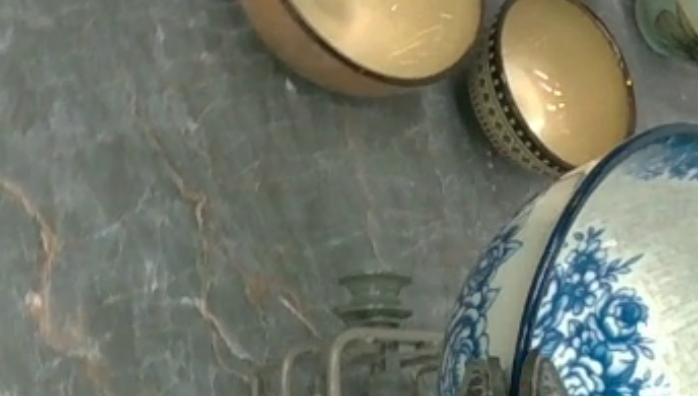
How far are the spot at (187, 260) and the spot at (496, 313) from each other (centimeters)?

26.6 centimeters.

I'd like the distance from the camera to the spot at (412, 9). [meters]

0.467 meters.

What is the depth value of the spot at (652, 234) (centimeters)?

20.5 centimeters.

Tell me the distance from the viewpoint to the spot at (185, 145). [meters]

0.417 meters.

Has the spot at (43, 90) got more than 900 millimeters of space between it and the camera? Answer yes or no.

No.

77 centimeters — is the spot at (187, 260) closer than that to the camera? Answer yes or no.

Yes.

